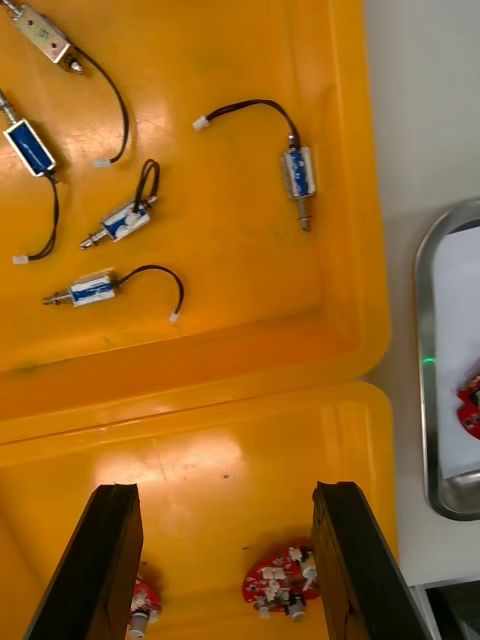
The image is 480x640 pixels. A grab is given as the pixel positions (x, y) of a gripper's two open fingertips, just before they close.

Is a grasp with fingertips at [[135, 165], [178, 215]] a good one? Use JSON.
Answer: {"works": false, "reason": "slips"}

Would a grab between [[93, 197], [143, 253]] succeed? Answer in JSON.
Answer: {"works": true}

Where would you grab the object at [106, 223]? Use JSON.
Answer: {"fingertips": [[98, 202], [143, 246]]}

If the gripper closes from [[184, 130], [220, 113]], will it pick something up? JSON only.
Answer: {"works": false, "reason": "slips"}

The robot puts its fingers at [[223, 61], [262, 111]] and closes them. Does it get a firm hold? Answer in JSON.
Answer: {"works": false, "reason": "misses"}

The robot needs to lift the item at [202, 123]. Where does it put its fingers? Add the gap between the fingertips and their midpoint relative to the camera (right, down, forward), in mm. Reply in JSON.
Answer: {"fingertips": [[191, 96], [220, 145]], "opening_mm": 32, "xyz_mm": [-15, -115, 238]}

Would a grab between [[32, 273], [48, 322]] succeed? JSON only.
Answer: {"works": false, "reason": "slips"}

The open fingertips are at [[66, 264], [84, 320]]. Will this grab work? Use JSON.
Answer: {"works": true}

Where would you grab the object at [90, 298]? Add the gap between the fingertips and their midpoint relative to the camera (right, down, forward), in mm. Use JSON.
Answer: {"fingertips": [[73, 265], [93, 315]], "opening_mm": 37, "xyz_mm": [-101, -14, 270]}

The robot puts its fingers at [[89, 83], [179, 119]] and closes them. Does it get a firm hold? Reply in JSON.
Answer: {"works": false, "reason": "misses"}

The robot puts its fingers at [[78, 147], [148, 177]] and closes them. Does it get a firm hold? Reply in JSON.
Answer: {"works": true}

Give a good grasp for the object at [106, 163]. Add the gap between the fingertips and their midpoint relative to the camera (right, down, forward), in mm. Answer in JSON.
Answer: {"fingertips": [[72, 137], [158, 175]], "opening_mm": 55, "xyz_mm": [-70, -94, 239]}

